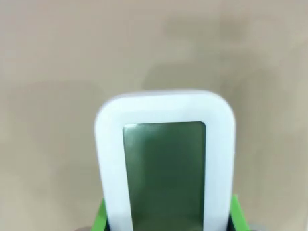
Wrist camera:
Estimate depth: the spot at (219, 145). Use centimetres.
around 10.4 cm
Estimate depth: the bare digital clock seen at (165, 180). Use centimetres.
around 10.8 cm
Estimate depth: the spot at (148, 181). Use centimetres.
around 10.8 cm
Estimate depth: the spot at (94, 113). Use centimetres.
around 25.8 cm
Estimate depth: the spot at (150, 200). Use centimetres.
around 11.0 cm
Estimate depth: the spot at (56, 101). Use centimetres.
around 25.7 cm
